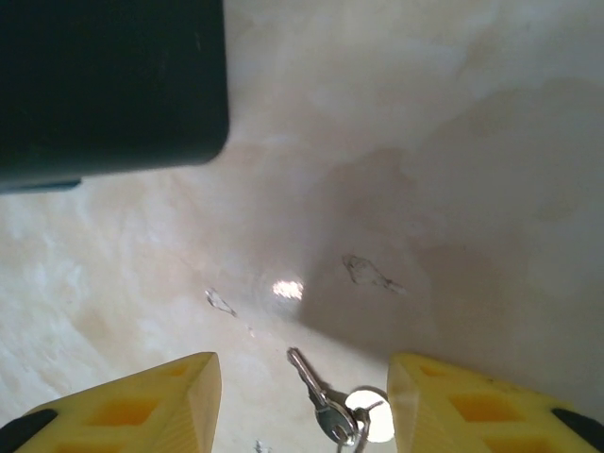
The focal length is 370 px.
- Up or down in image to aim the fingers at the small key seen at (x=336, y=422): down
- side offset from the gripper to the small key seen at (x=336, y=422): 0.9 cm right
